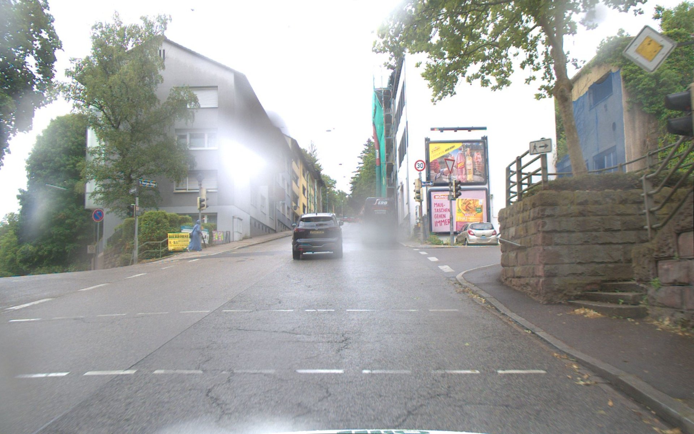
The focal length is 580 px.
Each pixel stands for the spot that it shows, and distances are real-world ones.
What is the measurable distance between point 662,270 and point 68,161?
2407 inches

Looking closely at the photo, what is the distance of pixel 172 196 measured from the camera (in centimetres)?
3981

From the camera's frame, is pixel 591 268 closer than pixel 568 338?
No

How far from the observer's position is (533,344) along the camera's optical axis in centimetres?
711

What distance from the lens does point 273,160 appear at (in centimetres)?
5595

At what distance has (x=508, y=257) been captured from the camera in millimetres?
12412

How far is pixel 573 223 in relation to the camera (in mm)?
10112

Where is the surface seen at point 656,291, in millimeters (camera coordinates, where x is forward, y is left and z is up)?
(7872, -4093, -1004)

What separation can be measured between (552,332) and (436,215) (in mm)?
30502

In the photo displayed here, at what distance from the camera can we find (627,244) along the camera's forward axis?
10.1 metres

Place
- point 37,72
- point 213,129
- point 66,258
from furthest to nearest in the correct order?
point 66,258
point 213,129
point 37,72

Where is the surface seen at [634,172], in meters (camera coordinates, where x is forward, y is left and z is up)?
(10.39, -5.02, 0.70)

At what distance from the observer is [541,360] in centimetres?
636

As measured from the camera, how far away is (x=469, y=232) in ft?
102

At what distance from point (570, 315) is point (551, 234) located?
1.82 m

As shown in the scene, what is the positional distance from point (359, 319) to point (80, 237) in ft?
179

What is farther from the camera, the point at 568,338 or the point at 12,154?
the point at 12,154

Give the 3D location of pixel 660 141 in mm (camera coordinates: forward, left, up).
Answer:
(27920, -14716, 3299)

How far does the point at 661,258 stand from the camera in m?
7.80

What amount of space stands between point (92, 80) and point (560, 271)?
3193 cm

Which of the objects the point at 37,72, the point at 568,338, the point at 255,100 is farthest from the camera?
the point at 255,100

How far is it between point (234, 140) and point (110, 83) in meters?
9.50

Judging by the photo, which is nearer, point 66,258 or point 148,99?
point 148,99
